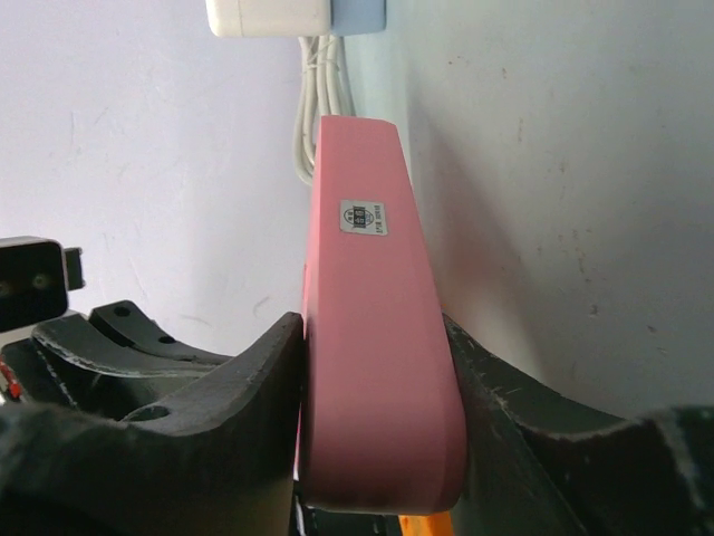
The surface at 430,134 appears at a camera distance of 19.9cm.
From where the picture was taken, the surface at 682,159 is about 7.3cm away.
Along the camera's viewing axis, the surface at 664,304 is 8.1cm out.
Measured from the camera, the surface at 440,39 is 17.4cm away.
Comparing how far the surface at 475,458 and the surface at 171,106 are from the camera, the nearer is the surface at 475,458.
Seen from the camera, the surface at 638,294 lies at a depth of 8.7cm.
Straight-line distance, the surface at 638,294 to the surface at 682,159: 2.6cm.
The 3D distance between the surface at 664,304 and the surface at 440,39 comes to 13.1cm.
